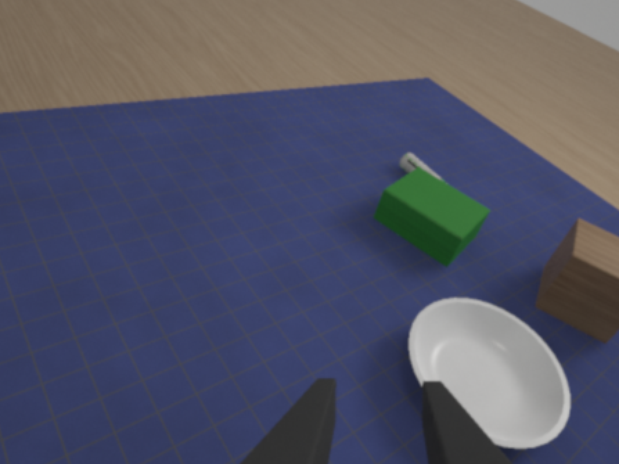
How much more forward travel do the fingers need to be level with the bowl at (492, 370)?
The bowl is 3.8 inches ahead.
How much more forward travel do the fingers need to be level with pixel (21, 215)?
Pixel (21, 215) is 3.6 inches ahead.
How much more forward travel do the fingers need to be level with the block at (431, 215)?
The block at (431, 215) is 6.2 inches ahead.
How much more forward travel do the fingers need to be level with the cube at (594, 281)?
The cube at (594, 281) is 5.2 inches ahead.
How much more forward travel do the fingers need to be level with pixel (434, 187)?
Pixel (434, 187) is 7.3 inches ahead.
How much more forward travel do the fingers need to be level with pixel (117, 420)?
Pixel (117, 420) is 0.9 inches ahead.
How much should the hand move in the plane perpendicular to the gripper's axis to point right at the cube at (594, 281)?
Go 5.0 inches to the right and 0.7 inches up.
